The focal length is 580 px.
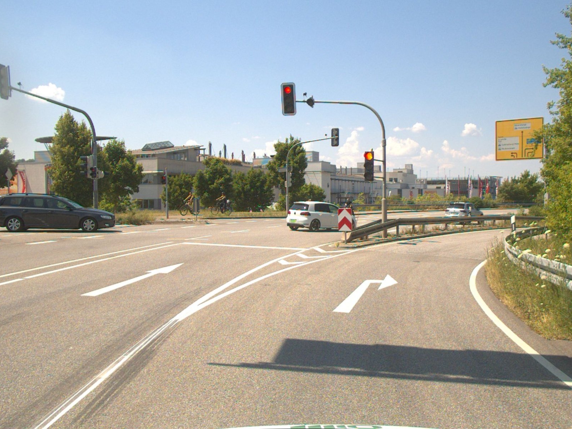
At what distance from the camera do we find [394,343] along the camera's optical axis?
21.4 ft

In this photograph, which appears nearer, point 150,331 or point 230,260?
point 150,331

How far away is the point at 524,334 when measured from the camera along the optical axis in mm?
7103

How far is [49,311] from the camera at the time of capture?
765 cm

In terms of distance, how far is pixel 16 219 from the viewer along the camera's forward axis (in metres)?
23.6

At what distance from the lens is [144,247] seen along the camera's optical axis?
17408 mm

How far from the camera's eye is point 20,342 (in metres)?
6.12

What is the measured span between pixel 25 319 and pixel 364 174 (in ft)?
56.6

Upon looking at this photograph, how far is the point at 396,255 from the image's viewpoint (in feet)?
57.2

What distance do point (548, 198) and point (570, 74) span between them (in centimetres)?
381

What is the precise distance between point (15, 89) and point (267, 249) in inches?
569

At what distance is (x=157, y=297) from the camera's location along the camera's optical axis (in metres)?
8.89

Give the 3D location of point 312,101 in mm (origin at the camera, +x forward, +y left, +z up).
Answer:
(25657, -1175, 4798)

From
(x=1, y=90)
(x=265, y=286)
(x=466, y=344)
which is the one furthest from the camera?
(x=1, y=90)

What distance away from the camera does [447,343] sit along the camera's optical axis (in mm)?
6608

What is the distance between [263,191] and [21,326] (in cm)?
7218

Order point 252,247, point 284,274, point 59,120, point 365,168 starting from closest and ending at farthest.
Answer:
point 284,274 < point 252,247 < point 365,168 < point 59,120

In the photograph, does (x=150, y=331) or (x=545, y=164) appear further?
(x=545, y=164)

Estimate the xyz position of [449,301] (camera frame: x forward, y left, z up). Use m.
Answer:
(9.44, -2.69, -1.37)

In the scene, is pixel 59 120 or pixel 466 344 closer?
pixel 466 344

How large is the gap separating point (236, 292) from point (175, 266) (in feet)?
12.0

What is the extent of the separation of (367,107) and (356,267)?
12.5 metres

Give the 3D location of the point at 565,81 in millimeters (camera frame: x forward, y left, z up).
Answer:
(11135, -5478, 2484)
